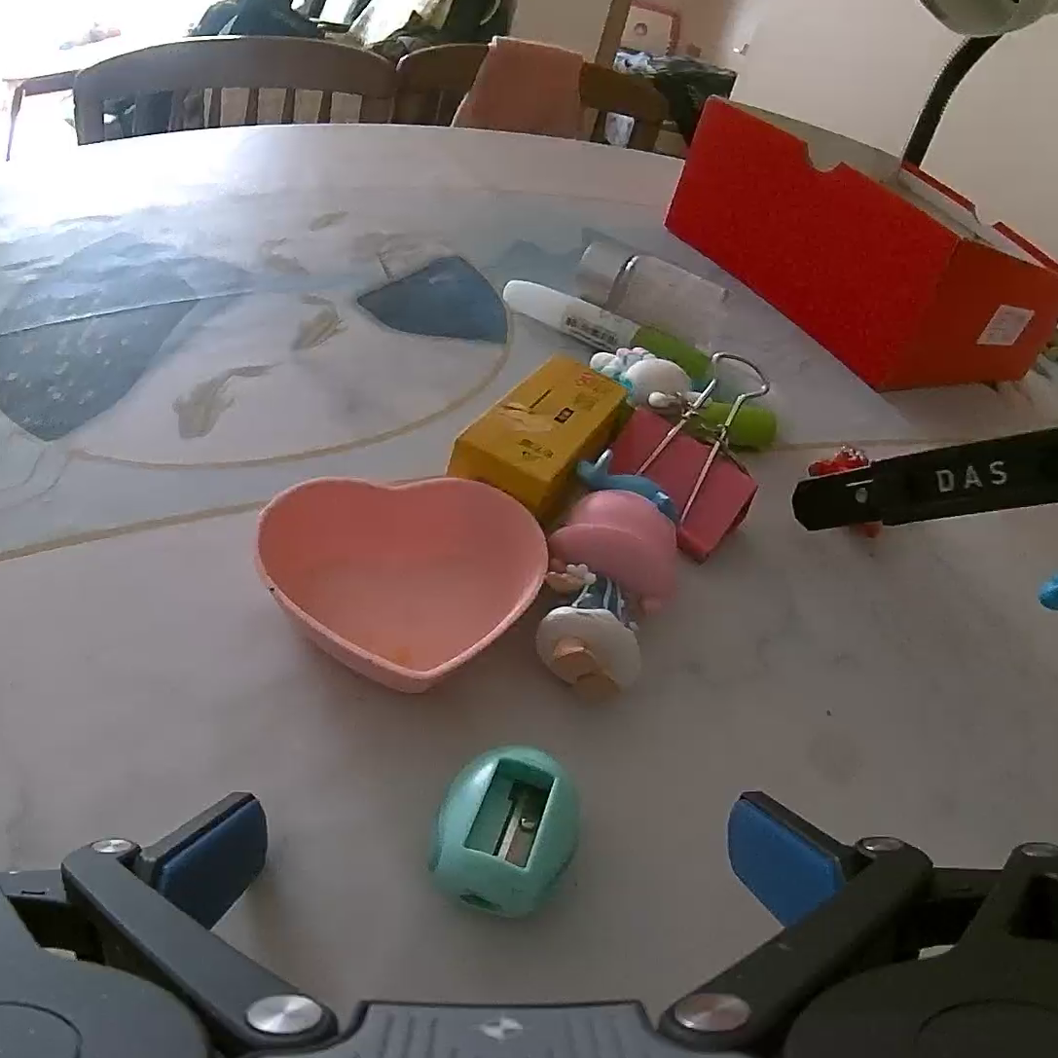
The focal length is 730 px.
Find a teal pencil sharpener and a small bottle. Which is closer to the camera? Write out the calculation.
Teal pencil sharpener: at (504, 839), depth ≈ 14.4 cm
Small bottle: at (650, 290), depth ≈ 29.5 cm
Comparison: 14.4 < 29.5
Closer to the camera: teal pencil sharpener
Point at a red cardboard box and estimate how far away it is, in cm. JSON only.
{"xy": [860, 246], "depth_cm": 33.1}
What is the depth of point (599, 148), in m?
0.58
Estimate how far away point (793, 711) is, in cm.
20.3
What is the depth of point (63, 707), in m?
0.16
